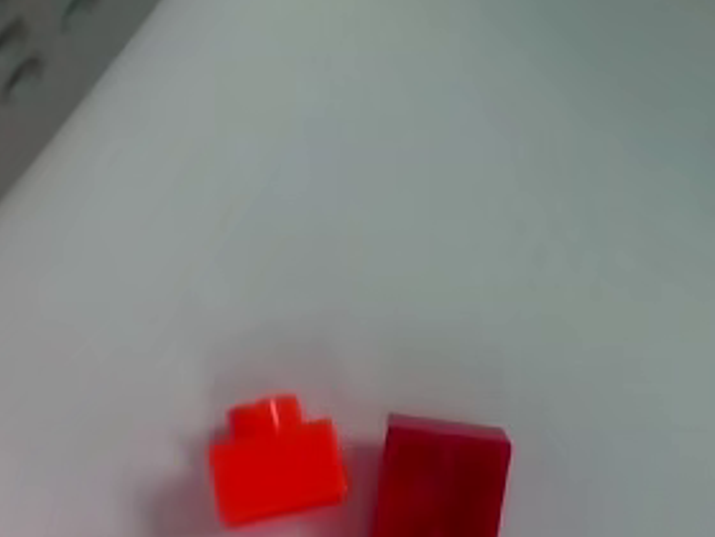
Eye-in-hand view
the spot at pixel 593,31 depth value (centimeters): 21.1
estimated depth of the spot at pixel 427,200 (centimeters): 20.6
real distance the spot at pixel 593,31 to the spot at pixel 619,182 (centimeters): 2.1
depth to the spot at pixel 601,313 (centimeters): 20.4
